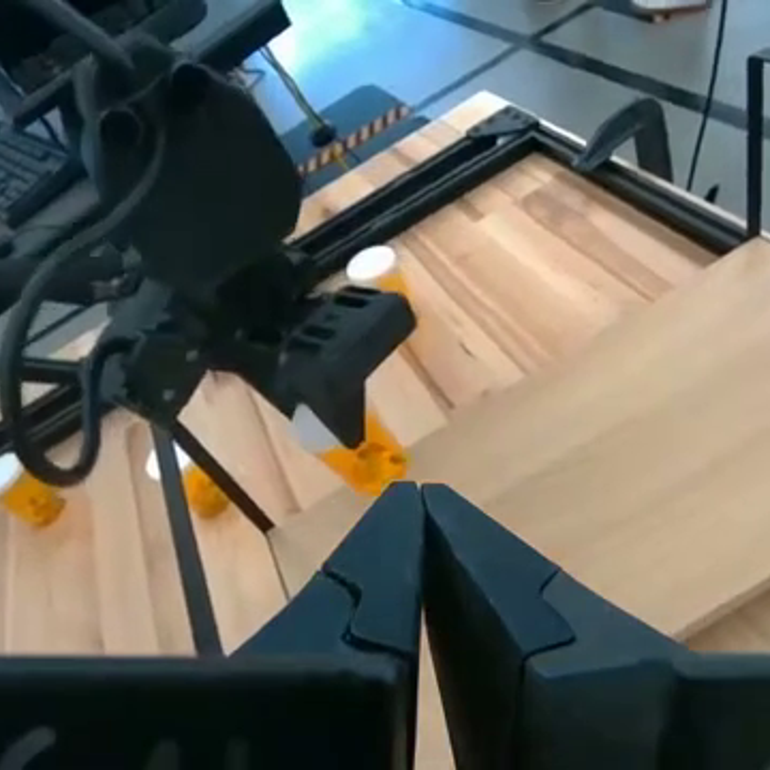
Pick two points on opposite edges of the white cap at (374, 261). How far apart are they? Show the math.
Real size ≈ 4.8 cm
Opposite edges: (348, 280), (392, 250)
Apparent size = √((392 - 348)² + (280 - 250)²) = 53 px
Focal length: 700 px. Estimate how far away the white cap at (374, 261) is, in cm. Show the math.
Depth = focal length × real size / apparent size = 700 × 4.8 / 53 = 63.4 cm
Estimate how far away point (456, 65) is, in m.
2.926
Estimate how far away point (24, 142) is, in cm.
121.9
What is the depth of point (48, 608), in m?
0.591
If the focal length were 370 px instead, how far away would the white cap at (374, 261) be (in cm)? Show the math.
Depth = focal length × real size / apparent size = 370 × 4.8 / 53 = 33.5 cm
